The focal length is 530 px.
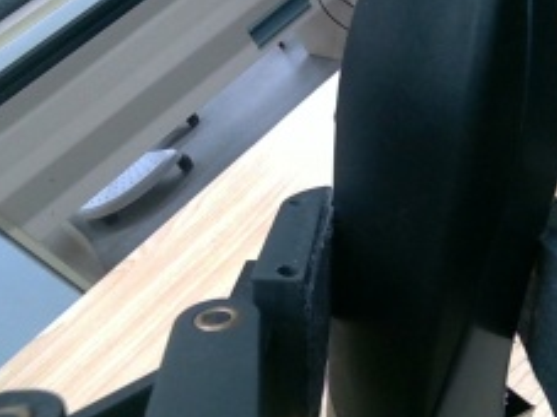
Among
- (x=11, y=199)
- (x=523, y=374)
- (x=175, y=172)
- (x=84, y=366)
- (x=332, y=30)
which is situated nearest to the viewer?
(x=523, y=374)

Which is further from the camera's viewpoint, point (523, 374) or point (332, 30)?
point (332, 30)

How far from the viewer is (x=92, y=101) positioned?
54.18 inches

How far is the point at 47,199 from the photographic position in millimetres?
1402

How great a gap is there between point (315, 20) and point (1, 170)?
2.960ft

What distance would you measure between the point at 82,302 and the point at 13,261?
0.95 m

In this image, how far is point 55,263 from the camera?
144.1 centimetres

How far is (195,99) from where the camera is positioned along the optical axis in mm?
1508

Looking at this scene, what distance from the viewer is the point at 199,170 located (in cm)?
190.6

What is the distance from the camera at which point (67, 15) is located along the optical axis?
1.08 metres

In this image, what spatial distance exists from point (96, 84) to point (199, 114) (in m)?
0.88

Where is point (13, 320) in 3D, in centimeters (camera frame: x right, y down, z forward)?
(-63.7, 27.3, 141.6)

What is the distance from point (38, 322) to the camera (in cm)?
144.7

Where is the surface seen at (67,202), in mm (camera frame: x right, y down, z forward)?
(-520, -16, 1431)

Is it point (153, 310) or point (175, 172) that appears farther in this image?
point (175, 172)

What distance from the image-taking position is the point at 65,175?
1.40 m

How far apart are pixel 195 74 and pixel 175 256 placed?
1072mm

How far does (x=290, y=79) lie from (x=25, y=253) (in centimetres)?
108.5

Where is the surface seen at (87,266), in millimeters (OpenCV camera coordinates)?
(-539, 165, 1632)

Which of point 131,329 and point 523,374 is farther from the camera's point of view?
point 131,329

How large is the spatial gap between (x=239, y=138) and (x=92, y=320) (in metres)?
1.46

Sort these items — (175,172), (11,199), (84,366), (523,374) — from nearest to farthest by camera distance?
(523,374) → (84,366) → (11,199) → (175,172)

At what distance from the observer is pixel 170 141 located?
86.63 inches
